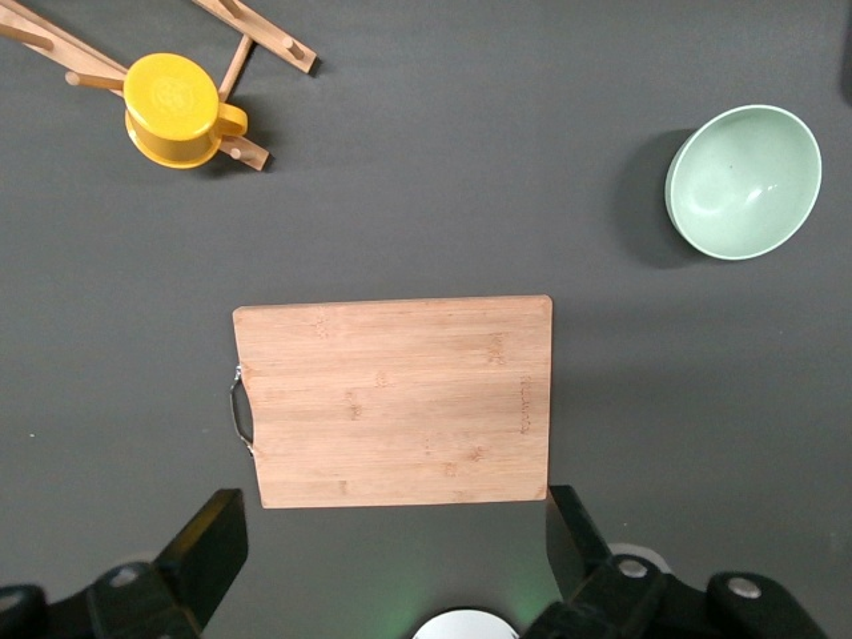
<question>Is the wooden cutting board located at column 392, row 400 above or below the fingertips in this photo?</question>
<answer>The wooden cutting board located at column 392, row 400 appears above the fingertips in the photo.</answer>
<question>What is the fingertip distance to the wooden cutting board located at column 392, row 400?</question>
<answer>Measured at the fingertips, my distance to the wooden cutting board located at column 392, row 400 is 0.398 metres.</answer>
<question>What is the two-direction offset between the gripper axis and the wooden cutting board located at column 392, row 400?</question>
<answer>The in-plane displacement from the gripper axis to the wooden cutting board located at column 392, row 400 amounts to 0.032 metres to the left and 0.054 metres down.</answer>
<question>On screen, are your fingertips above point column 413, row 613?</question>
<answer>Yes.</answer>
